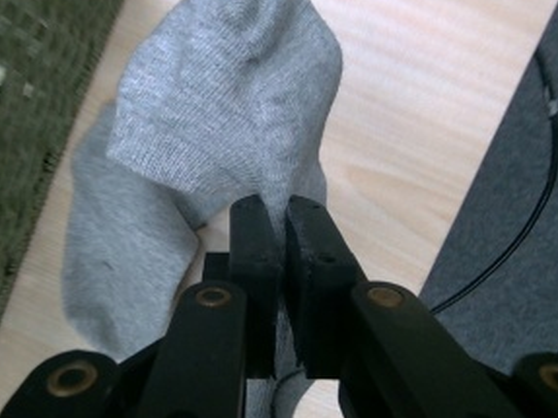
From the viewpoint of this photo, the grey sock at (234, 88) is 9 centimeters away.
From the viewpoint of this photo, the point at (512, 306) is 95 centimeters away.
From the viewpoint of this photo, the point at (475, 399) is 5 centimeters away.
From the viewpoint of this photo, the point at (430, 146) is 21 centimeters away.
